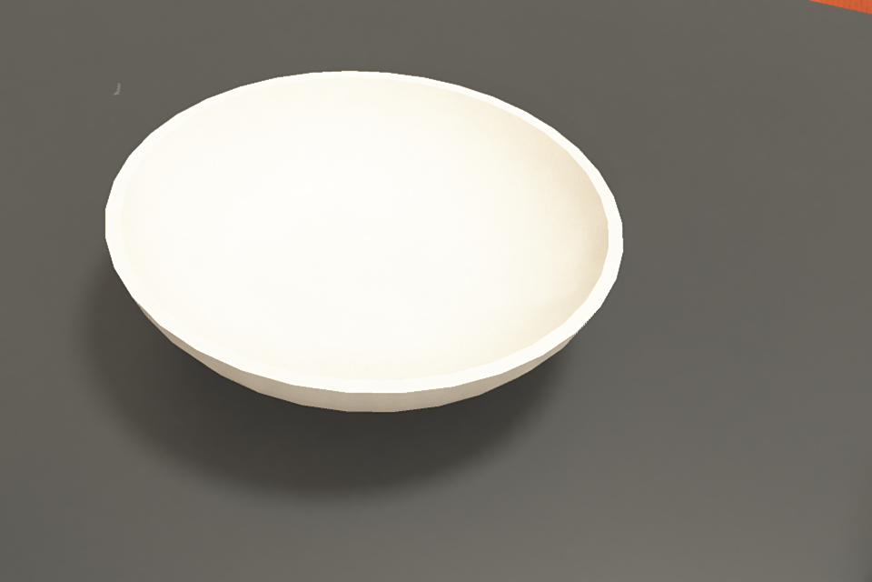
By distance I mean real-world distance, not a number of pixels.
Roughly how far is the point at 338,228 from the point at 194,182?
0.036 metres

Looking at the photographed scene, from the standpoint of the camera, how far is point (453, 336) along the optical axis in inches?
8.64

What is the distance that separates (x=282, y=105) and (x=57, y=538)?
0.389 feet

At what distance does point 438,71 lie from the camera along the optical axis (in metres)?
0.312

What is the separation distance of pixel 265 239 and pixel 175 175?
0.026m

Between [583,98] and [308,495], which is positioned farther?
[583,98]

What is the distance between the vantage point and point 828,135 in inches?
11.92

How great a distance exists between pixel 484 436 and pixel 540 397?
0.67 inches

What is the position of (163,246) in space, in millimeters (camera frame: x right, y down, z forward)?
(-60, -10, 217)

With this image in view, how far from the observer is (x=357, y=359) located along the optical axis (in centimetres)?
21.2

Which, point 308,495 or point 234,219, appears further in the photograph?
point 234,219

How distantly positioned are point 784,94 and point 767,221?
7.2 centimetres

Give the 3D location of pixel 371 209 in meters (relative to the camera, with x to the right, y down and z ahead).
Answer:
(-0.016, -0.021, 0.250)

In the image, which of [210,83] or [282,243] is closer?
[282,243]

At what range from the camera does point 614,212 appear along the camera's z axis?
0.717 ft

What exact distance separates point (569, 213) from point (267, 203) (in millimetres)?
74

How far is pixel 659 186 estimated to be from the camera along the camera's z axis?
0.275 meters

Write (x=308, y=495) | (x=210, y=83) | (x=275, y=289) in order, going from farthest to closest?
(x=210, y=83) → (x=275, y=289) → (x=308, y=495)

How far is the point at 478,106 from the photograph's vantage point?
249 millimetres

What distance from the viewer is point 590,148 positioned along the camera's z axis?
0.286 meters

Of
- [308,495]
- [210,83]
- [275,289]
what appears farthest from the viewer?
[210,83]

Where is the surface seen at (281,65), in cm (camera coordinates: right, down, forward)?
(-4.8, -6.9, 30.6)

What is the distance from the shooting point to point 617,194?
0.271 meters
